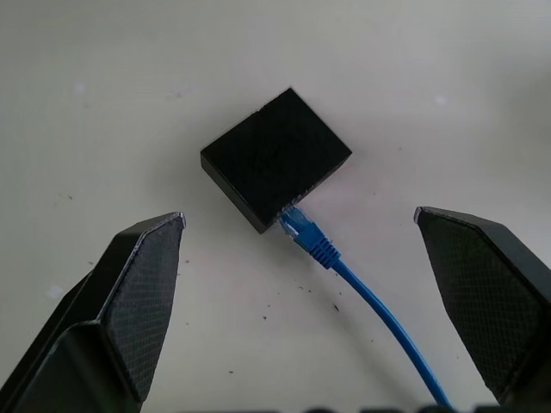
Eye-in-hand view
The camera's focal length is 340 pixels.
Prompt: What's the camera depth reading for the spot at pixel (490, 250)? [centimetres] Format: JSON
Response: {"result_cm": 6.9}

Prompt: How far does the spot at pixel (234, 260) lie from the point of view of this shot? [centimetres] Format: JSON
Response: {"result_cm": 14.4}

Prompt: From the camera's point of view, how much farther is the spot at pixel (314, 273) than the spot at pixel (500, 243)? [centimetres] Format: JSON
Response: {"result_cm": 7.8}

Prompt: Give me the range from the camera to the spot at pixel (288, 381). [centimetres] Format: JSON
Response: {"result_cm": 13.5}

